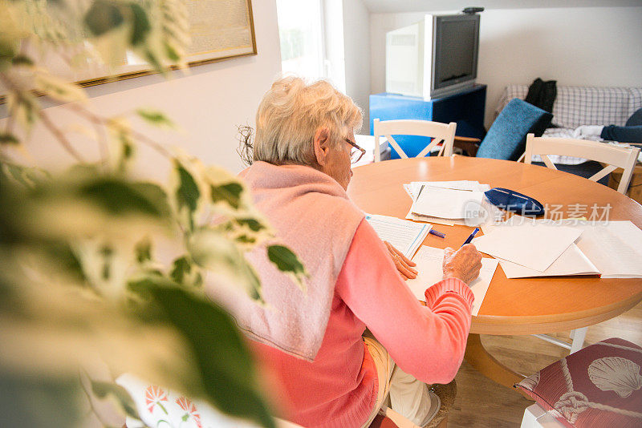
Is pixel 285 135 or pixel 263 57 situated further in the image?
pixel 263 57

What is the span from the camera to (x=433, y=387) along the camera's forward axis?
4.37 ft

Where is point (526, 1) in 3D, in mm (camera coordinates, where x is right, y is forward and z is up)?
(1805, 3770, 1876)

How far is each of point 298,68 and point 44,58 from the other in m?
3.68

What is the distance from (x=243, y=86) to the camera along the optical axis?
229cm

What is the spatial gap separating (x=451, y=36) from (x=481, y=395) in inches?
114

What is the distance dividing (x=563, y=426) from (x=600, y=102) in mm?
3478

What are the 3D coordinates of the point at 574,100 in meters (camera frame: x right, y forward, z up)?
(2.21, 3.73, 0.99)

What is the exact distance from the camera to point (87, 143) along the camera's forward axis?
4.05ft

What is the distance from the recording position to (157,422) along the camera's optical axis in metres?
0.71

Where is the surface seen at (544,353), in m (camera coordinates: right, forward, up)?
(0.99, 1.89, -0.62)

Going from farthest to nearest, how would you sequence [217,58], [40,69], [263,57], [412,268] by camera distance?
[263,57], [217,58], [412,268], [40,69]

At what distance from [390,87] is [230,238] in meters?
3.88

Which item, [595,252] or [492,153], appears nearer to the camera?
[595,252]

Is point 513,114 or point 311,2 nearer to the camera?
point 513,114

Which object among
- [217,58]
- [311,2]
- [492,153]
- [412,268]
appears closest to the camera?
[412,268]

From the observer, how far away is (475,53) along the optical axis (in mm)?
3902

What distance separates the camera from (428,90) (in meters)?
3.47

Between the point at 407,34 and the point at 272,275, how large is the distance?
10.6 feet

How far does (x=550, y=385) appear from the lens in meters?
1.13

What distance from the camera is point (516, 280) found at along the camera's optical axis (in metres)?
1.11

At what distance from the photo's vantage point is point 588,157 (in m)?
1.94

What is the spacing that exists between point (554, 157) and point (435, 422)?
2640 millimetres
